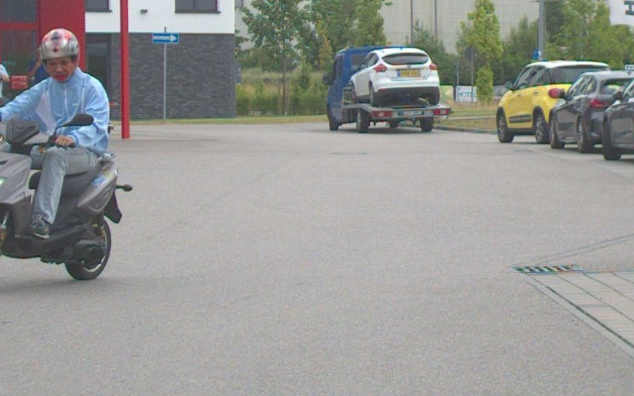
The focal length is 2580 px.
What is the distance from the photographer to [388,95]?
6997 centimetres

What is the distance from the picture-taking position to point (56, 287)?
1713 centimetres

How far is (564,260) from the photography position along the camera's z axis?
19.6 m

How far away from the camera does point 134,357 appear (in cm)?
1306

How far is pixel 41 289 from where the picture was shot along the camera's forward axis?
56.0 ft

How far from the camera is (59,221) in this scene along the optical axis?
17.4m

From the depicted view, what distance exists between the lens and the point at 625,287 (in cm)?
1740
